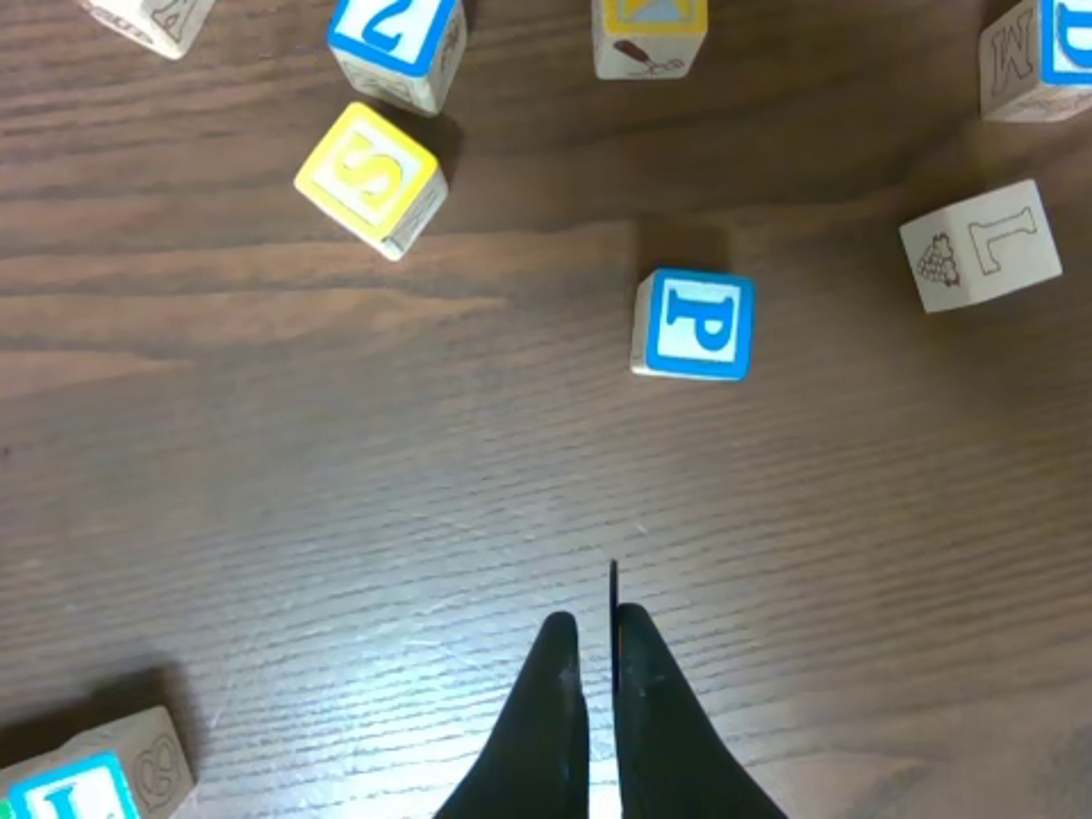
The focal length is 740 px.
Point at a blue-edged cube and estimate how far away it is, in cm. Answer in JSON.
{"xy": [695, 305], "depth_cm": 20.9}
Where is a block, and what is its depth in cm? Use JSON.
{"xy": [1059, 48], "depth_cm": 21.7}
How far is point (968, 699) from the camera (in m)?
0.25
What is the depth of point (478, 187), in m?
0.23
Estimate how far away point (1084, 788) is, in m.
0.25
